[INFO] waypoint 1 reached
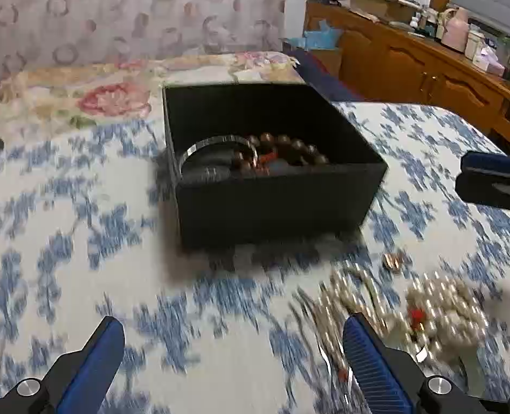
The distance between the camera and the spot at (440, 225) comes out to 25 centimeters.
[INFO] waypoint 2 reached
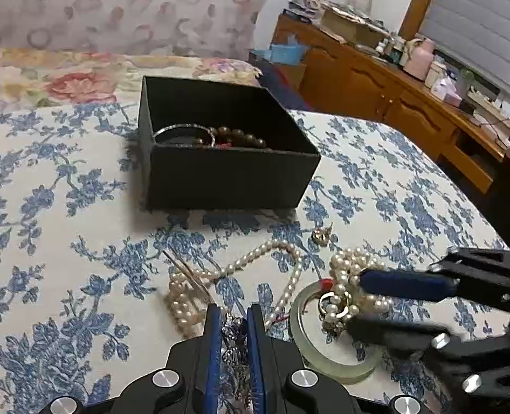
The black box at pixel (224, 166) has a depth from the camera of 23 centimeters.
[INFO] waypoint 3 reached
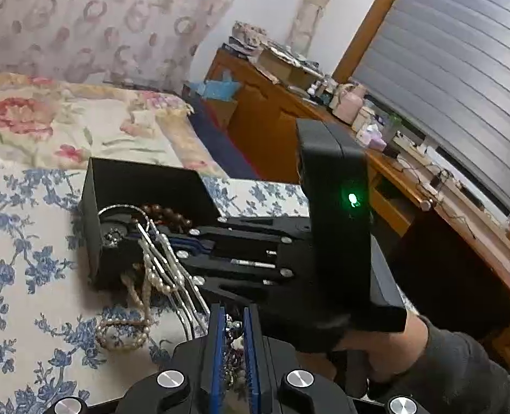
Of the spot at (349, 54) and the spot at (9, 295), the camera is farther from the spot at (349, 54).
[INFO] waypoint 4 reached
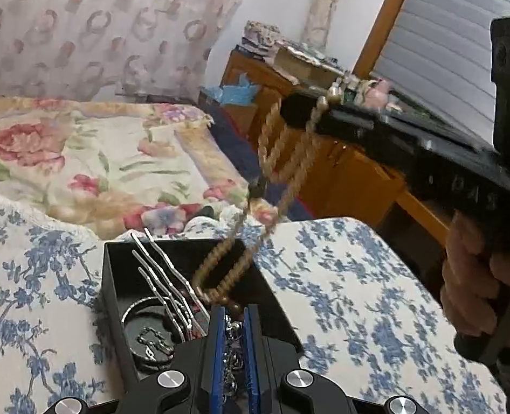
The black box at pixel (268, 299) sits 27 centimeters from the camera.
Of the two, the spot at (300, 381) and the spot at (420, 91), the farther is the spot at (420, 91).
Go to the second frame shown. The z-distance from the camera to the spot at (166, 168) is 21 centimeters.
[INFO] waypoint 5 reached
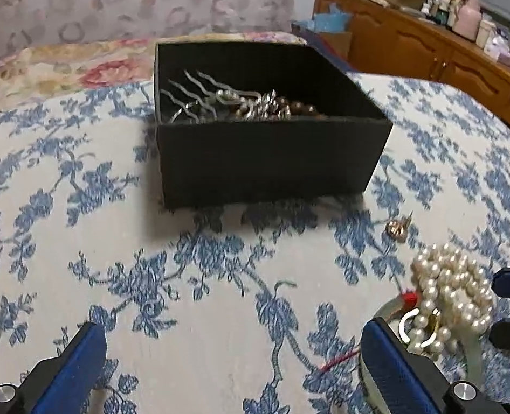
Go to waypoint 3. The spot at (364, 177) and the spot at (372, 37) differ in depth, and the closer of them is the spot at (364, 177).
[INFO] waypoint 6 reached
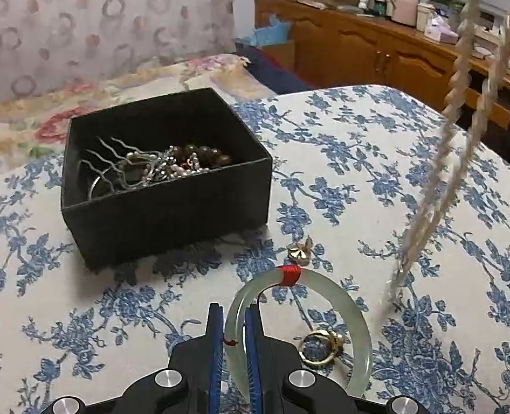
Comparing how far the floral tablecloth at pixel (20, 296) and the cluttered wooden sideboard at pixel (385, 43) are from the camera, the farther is the cluttered wooden sideboard.
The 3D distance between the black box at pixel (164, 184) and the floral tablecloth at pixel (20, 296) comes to 13 centimeters.
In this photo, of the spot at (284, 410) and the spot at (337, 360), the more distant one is the spot at (337, 360).
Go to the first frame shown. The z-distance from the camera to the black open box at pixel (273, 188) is 18 centimeters.
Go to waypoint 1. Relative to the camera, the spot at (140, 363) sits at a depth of 14 centimeters.
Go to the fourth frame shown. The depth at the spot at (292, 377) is 8 centimeters.
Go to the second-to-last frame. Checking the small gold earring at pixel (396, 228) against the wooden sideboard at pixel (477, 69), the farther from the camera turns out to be the wooden sideboard.
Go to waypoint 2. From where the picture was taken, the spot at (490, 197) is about 77 centimeters away.
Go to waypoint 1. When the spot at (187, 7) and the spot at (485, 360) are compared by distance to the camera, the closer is the spot at (485, 360).
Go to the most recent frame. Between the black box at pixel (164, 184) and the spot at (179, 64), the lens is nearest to the black box at pixel (164, 184).
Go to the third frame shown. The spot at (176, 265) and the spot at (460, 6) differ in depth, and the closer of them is the spot at (176, 265).
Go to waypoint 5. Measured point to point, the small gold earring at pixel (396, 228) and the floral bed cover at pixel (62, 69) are 121 centimeters apart.
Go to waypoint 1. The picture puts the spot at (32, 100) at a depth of 91 centimeters.
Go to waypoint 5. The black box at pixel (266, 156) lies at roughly 17 centimeters from the camera.
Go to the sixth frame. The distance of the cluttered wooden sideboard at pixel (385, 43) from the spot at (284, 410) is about 163 centimeters.
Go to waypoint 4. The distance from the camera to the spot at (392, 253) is 53 centimeters.
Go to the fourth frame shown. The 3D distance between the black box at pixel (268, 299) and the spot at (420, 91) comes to 188 centimeters.
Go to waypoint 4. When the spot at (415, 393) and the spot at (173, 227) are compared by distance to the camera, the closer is the spot at (415, 393).
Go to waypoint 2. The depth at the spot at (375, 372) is 19 centimeters.
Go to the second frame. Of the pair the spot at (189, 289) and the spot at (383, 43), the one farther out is the spot at (383, 43).
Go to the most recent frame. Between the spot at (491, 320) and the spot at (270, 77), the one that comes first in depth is the spot at (491, 320).
